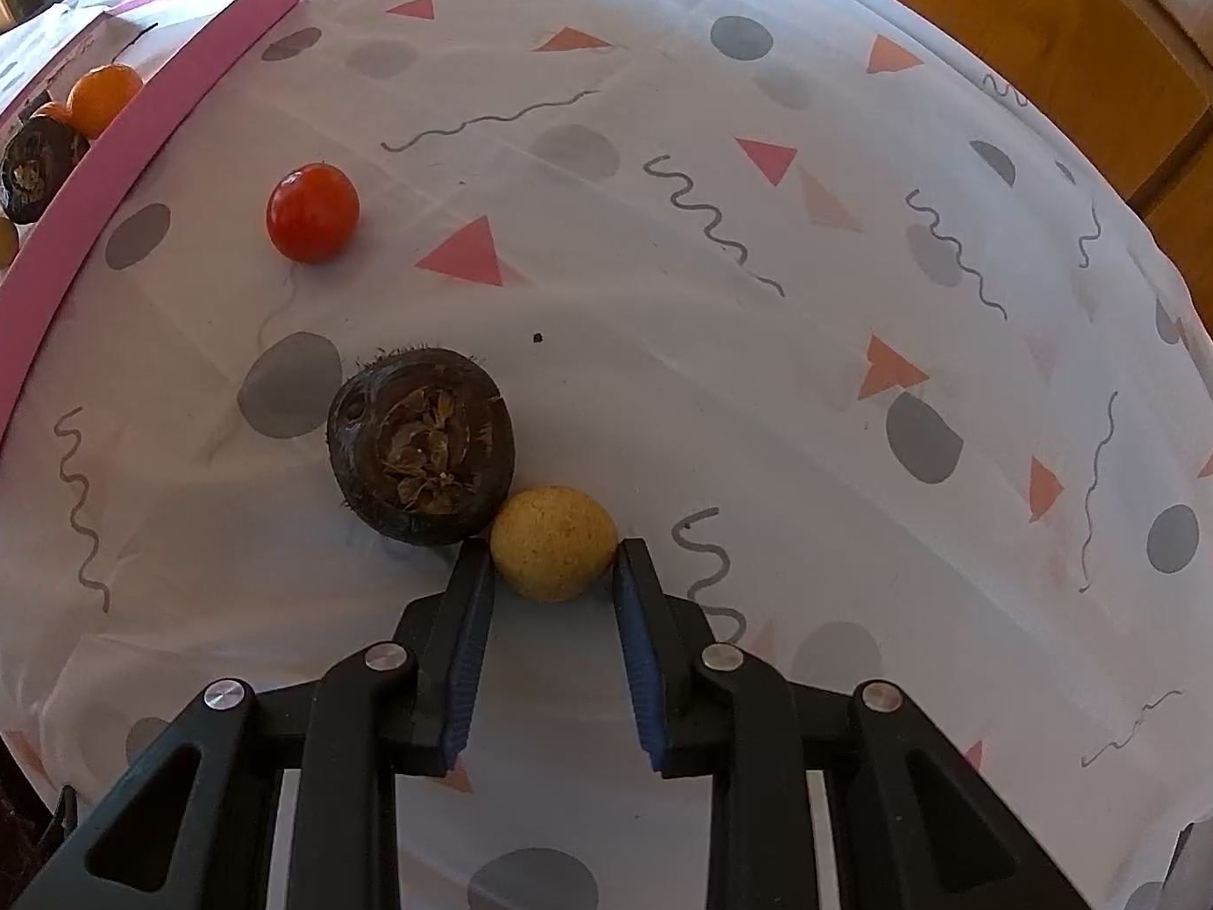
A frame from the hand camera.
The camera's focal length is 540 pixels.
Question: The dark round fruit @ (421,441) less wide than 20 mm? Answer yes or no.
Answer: no

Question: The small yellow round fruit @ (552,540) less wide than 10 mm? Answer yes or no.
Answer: no

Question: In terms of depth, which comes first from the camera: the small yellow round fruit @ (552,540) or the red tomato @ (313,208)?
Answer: the small yellow round fruit

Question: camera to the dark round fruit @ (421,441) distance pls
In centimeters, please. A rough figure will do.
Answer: 11 cm

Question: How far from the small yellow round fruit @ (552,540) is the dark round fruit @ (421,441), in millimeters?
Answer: 34 mm

